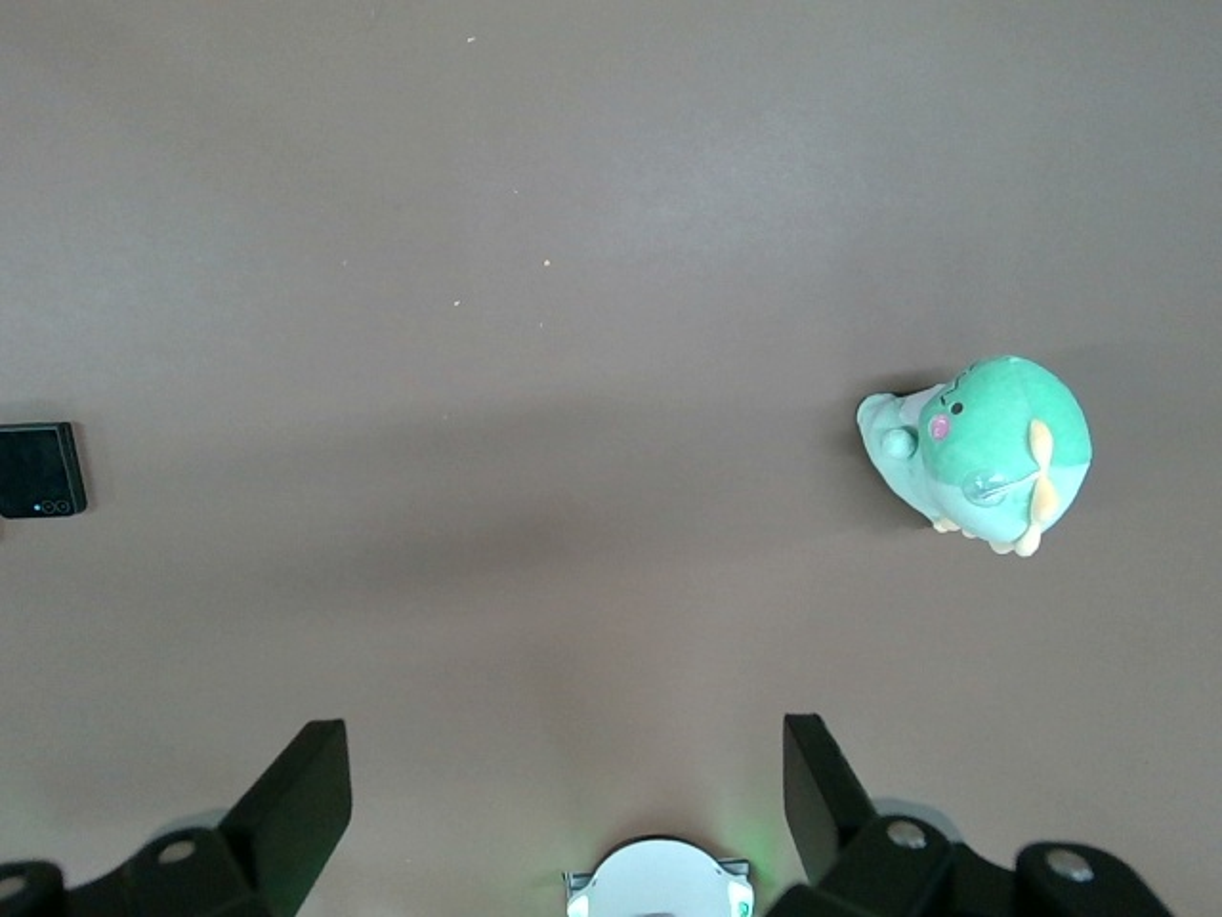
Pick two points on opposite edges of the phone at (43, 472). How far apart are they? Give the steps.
Real size ~ 8.5 cm
Edge pixels: (43, 423), (43, 516)
Size in pixels = 516 - 423 = 93 px
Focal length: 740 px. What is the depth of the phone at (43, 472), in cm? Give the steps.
Depth = focal length * real size / size in pixels = 740 * 8.5 / 93 = 67.6 cm
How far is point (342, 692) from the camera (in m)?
0.708
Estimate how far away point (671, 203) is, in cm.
59.9
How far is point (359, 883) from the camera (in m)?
0.760
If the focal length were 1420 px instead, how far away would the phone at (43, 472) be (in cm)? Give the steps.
Depth = focal length * real size / size in pixels = 1420 * 8.5 / 93 = 129.8 cm
